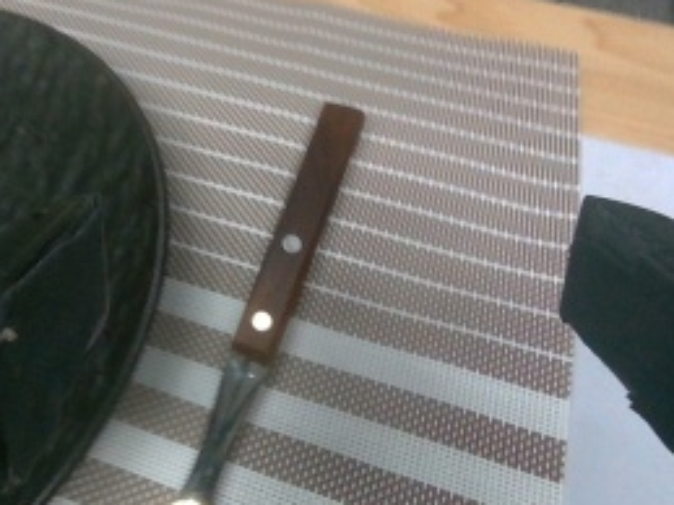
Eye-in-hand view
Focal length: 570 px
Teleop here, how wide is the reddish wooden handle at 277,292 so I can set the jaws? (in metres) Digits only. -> 0.014
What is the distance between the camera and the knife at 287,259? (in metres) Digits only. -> 0.179
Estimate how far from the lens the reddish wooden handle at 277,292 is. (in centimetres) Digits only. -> 17.4
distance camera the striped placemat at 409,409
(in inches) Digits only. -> 6.4
